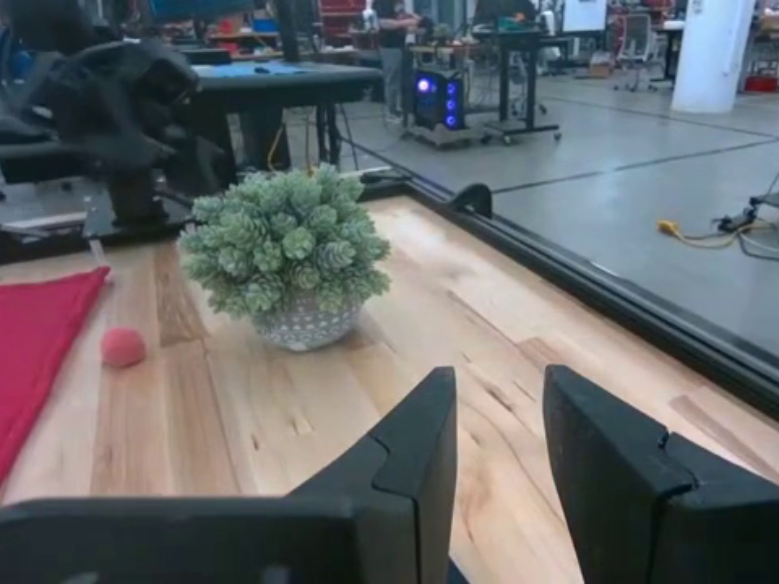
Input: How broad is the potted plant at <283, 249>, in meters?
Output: 0.129 meters.
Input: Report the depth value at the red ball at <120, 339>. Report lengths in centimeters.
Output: 41.4 centimeters.
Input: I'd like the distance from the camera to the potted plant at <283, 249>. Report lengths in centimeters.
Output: 35.6 centimeters.
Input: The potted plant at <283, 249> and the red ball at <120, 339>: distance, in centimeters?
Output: 17.2 centimeters.
